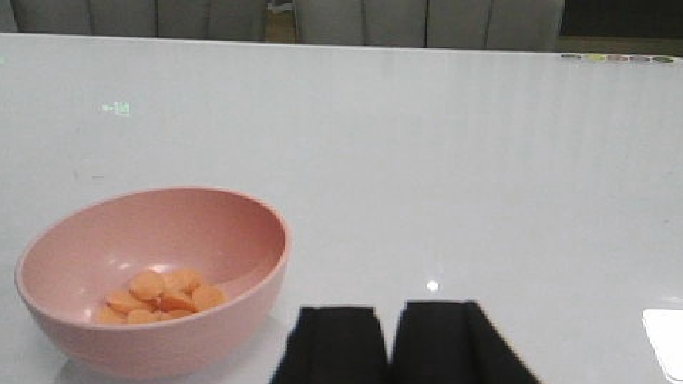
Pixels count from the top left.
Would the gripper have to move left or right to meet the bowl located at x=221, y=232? left
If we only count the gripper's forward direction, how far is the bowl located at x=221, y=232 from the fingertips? roughly 282 mm
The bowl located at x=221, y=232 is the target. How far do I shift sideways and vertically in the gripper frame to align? 96 mm left and 114 mm down
